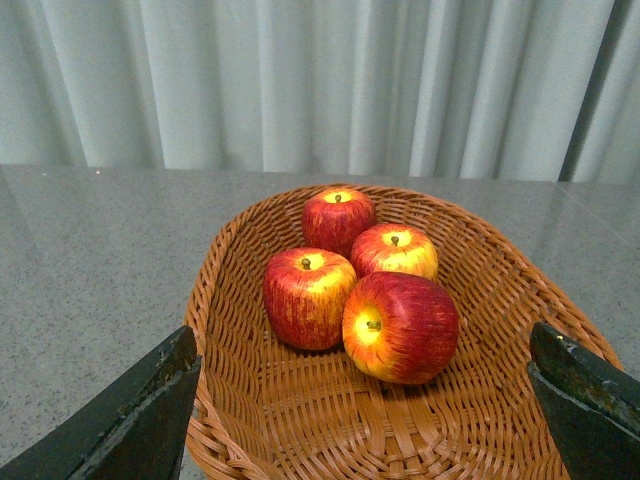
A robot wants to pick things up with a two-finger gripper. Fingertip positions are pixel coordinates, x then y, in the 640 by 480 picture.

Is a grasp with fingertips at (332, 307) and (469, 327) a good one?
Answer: Yes

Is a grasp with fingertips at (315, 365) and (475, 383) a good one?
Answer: No

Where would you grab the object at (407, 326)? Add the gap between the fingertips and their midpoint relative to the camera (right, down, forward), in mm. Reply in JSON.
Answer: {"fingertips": [[333, 304], [466, 360]], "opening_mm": 88, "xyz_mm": [46, 52, 245]}

